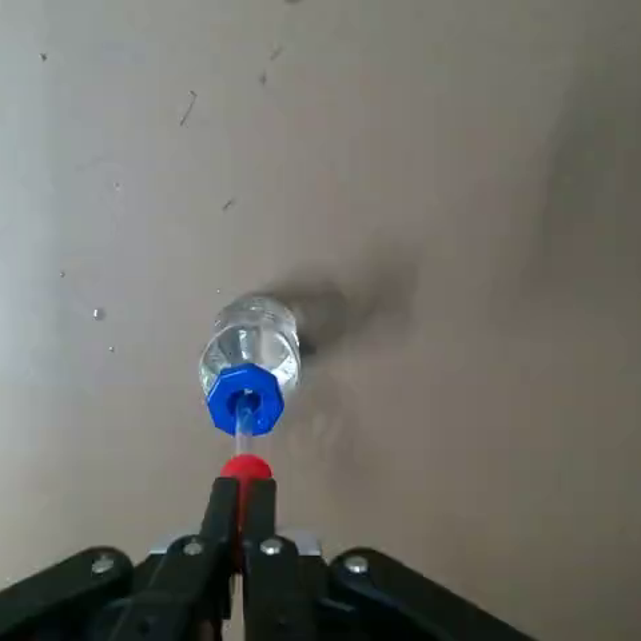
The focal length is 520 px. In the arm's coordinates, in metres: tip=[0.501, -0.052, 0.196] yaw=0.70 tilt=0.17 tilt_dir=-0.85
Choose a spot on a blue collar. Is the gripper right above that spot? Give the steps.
Blue collar: at (246, 394)
Spot straight below the gripper: (257, 385)
Error right in the picture ≈ -0.005 m
Error up in the picture ≈ -0.005 m
Picture right, in the arm's axes = (cos(yaw), sin(yaw)) = (cos(0.70), sin(0.70)) = (0.765, 0.644)
Picture up, in the arm's axes = (-sin(yaw), cos(yaw)) = (-0.644, 0.765)
Move = error right × picture right + error up × picture up = -0.005 × (0.765, 0.644) + (-0.005) × (-0.644, 0.765) = (-0.001, -0.007) m
Target = tip + move = (0.501, -0.052) + (-0.001, -0.007) = (0.500, -0.059) m
Length of the move = √((-0.001)² + (-0.007)²) = 0.007 m
Lined up (within 0.02 m)? 0.007 < 0.02, so yes
